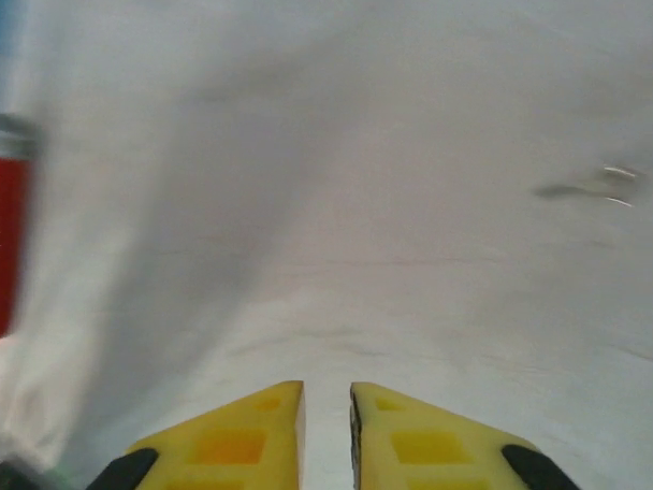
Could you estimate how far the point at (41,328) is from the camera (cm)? 41.7 cm
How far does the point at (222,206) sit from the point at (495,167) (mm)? 187 mm
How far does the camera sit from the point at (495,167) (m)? 0.218 m
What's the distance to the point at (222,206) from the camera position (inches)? 12.1 in
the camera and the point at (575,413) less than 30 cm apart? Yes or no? Yes
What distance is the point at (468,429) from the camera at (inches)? 2.7 in
